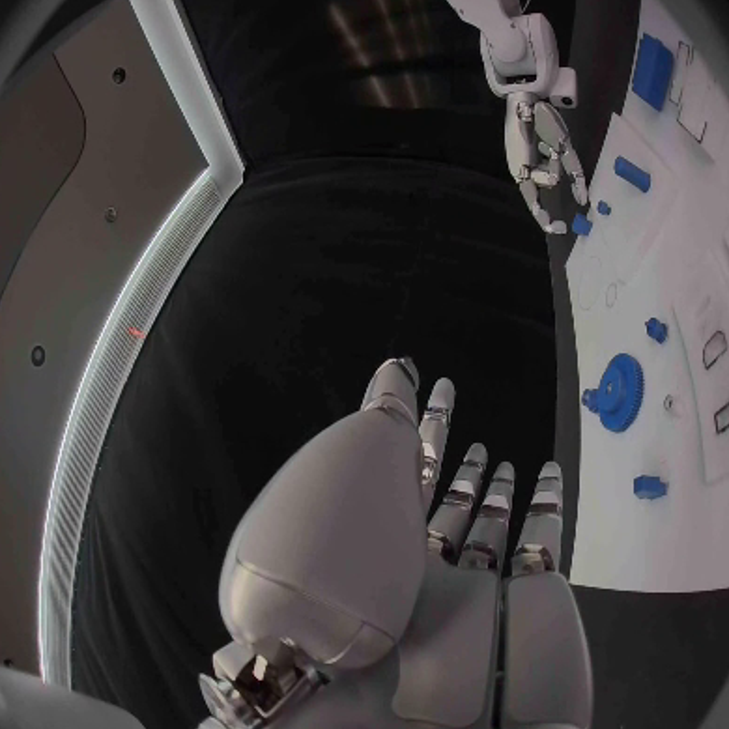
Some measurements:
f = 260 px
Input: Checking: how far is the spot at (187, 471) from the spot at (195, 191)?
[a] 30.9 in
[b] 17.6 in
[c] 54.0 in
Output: [c] 54.0 in
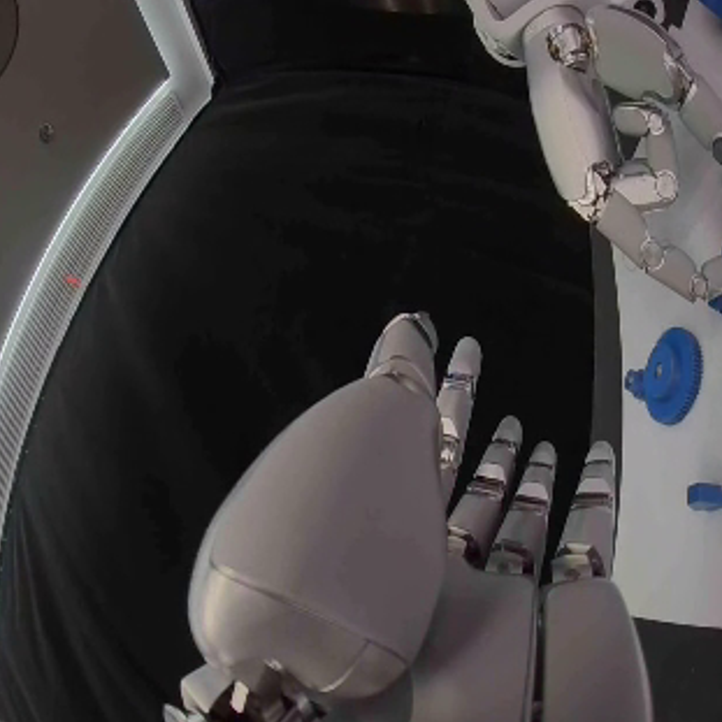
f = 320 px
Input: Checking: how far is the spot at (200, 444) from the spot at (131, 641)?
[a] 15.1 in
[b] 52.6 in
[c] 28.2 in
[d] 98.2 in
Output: [a] 15.1 in
